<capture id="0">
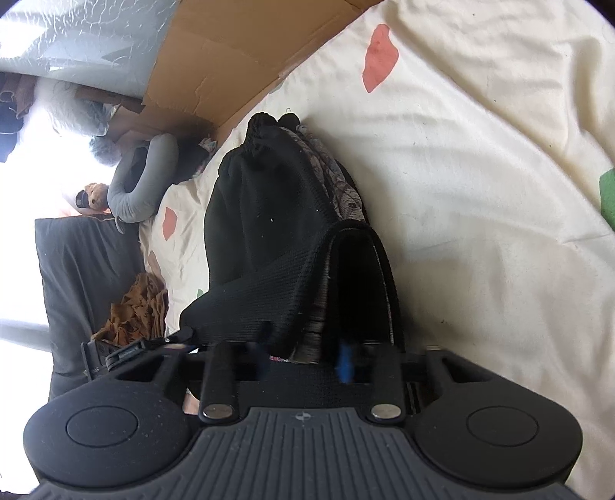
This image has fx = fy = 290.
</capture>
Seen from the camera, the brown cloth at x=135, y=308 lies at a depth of 69.3cm.
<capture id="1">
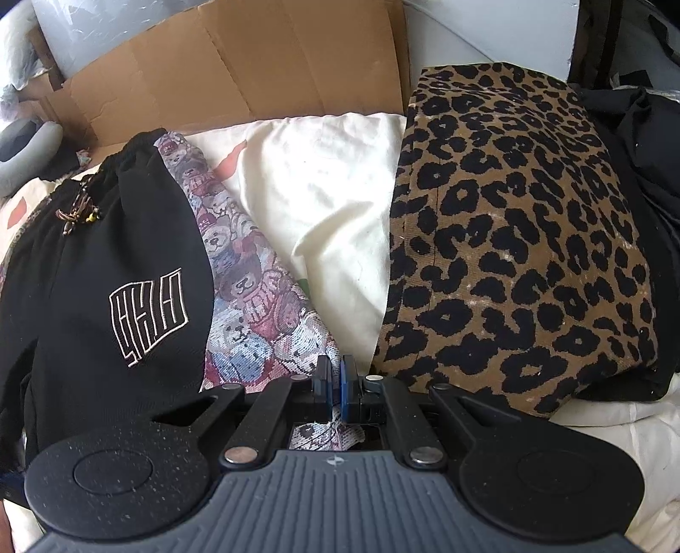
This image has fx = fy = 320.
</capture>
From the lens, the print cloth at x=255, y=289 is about 21.2cm away.
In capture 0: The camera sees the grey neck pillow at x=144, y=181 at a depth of 62.3cm.
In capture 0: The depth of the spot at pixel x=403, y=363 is 8.2cm.
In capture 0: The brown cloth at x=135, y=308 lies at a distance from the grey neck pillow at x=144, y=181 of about 34.5cm.
